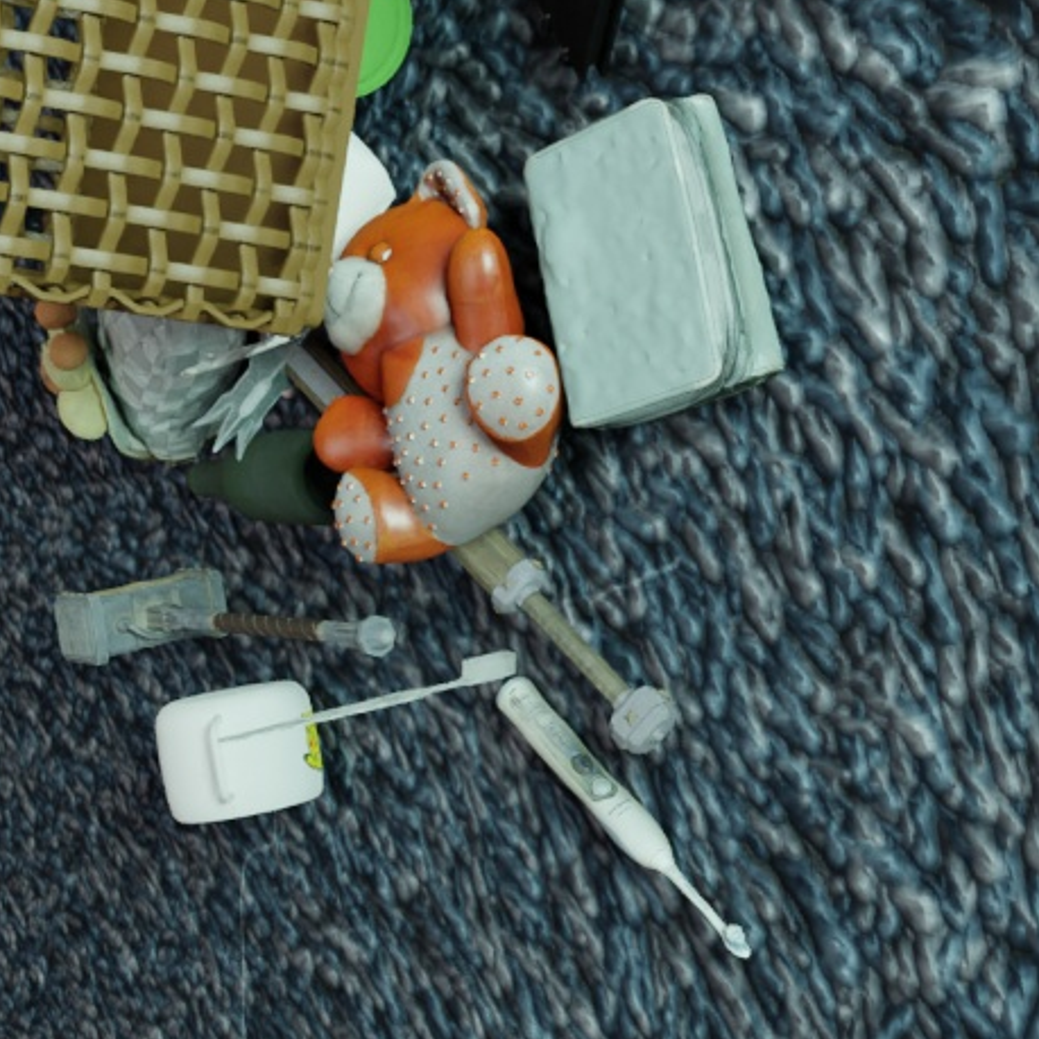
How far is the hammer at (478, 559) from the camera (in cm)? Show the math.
Edges: (292, 370), (664, 742)
Physical size parallel to the image plane: about 26.3 cm
Size in the image = sqrt((664 - 292)^2 + (742 - 370)^2) = 526 px
Focal length: about 2080 px
Distance = focal length * physical size / size in the image = 2080 * 26.3 / 526 = 104.0 cm
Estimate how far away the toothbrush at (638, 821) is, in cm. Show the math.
Edges: (504, 682), (745, 956)
Physical size parallel to the image plane: about 17.2 cm
Size in the image = sqrt((745 - 504)^2 + (956 - 682)^2) = 365 px
Distance = focal length * physical size / size in the image = 2080 * 17.2 / 365 = 98.0 cm
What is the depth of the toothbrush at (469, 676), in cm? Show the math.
Edges: (212, 738), (517, 661)
Physical size parallel to the image plane: about 15.2 cm
Size in the image = sqrt((517 - 212)^2 + (738 - 661)^2) = 315 px
Distance = focal length * physical size / size in the image = 2080 * 15.2 / 315 = 100.4 cm
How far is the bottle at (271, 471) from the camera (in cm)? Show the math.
Edges: (188, 469), (337, 480)
Physical size parallel to the image plane: about 8.7 cm
Size in the image = sqrt((337 - 188)^2 + (480 - 469)^2) = 149 px
Distance = focal length * physical size / size in the image = 2080 * 8.7 / 149 = 121.4 cm
